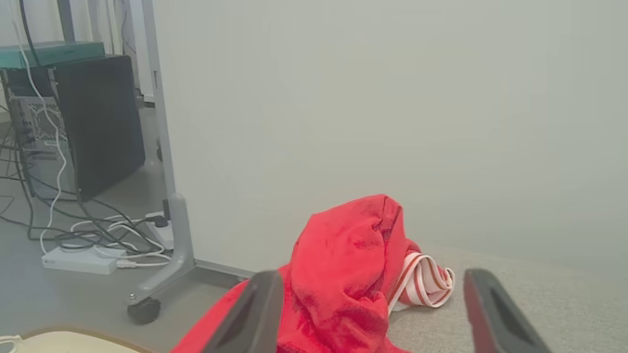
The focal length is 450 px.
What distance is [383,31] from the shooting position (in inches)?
31.61

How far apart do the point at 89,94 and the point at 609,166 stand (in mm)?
1703

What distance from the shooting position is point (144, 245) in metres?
1.374

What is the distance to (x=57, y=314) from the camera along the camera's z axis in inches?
42.20

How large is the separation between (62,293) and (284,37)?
32.62 inches

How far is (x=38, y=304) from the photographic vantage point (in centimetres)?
112.4

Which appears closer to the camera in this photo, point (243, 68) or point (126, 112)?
point (243, 68)

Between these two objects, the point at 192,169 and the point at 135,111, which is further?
the point at 135,111

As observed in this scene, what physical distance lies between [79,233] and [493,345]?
1565mm

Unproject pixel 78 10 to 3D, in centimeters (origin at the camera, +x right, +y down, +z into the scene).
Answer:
(-109.2, -76.4, 242.1)

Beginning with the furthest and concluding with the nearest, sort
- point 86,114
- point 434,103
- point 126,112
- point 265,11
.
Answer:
point 126,112 → point 86,114 → point 265,11 → point 434,103

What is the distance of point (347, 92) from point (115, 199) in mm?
1275

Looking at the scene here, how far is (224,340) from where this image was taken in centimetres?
8.4

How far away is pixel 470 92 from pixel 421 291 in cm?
47.5

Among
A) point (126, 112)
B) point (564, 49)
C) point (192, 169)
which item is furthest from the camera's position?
point (126, 112)

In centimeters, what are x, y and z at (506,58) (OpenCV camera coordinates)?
(30.6, -18.8, 72.4)

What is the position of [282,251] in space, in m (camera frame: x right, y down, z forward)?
(-0.070, 0.170, 1.028)

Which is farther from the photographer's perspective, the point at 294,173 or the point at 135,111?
the point at 135,111

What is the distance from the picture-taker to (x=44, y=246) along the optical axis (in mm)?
1399

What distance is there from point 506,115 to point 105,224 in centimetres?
128.0

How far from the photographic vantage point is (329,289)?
1.032 feet

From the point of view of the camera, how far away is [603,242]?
71.7cm

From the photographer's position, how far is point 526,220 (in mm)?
768
